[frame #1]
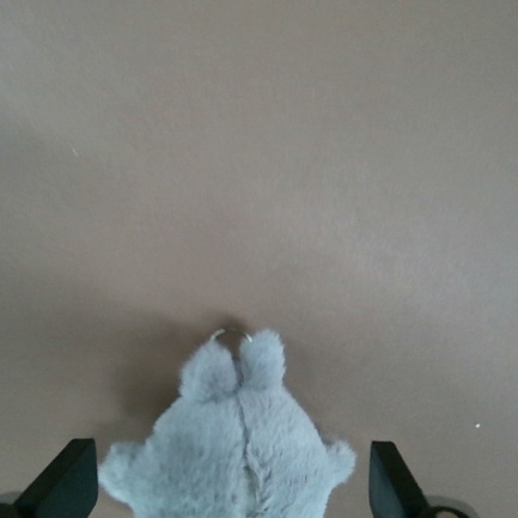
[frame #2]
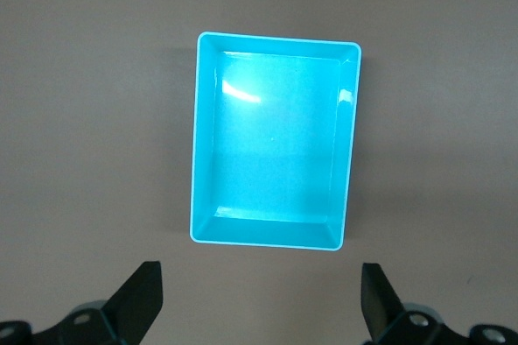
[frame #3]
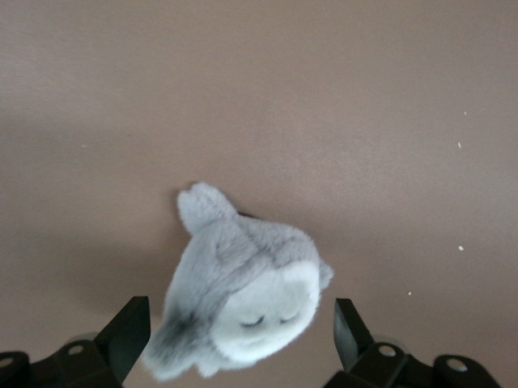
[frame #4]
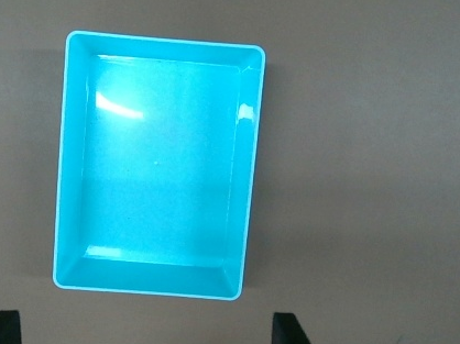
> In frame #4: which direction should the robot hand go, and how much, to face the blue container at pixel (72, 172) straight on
Left by 12.7 centimetres and up by 3.2 centimetres
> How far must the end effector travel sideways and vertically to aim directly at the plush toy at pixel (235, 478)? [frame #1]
Right by 0.1 centimetres and down by 0.5 centimetres
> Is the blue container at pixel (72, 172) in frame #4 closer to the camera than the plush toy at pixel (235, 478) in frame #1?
No
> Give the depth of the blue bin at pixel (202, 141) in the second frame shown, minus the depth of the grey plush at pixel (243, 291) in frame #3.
39.3 centimetres
